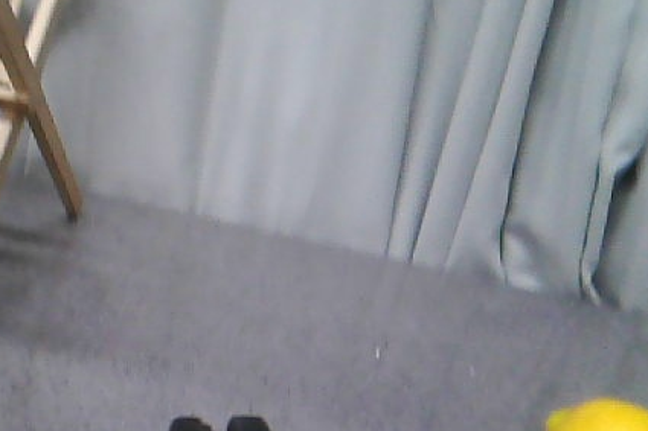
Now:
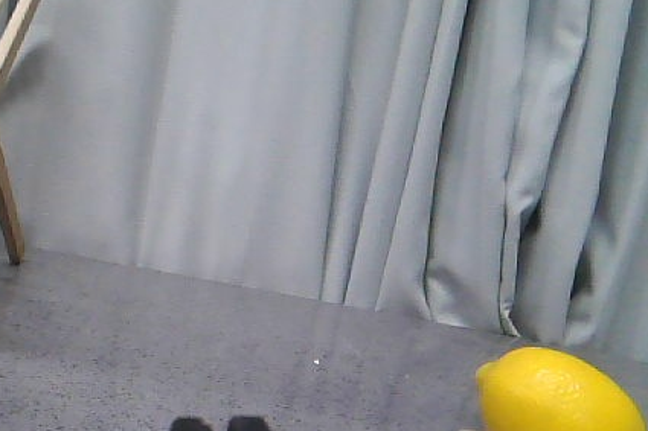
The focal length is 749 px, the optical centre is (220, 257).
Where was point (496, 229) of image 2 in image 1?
[586, 187]
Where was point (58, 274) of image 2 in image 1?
[115, 231]
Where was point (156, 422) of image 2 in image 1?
out of view
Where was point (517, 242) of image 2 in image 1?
[608, 201]
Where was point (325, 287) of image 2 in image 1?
[392, 240]
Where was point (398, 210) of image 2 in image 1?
[479, 166]
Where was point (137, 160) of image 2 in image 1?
[198, 102]
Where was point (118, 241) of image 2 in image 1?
[176, 186]
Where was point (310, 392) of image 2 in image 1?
[368, 398]
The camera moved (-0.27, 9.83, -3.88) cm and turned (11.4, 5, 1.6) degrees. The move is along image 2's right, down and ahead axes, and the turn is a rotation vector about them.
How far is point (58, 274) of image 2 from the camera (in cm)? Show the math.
Same point in image 1: (115, 231)
Lens distortion: small
Without the rotation = (115, 231) rotated by (-11.4, -5, -1.6) degrees = (47, 386)
Parallax in y = 386 - 274 = 112 px
Pixels from centre = 386 - 257 = 129 px
Depth = (focal length * move down - pixels from centre * move ahead) / parallax = (749 * 9.83 - 129 * (-3.88)) / 112 = (7362.67 - (-500.52)) / 112 = 7863.19 / 112 = 70.2 cm
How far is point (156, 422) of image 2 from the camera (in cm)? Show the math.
Same point in image 1: out of view, so can't triangulate
Depth by eye ≈ 43.4 cm
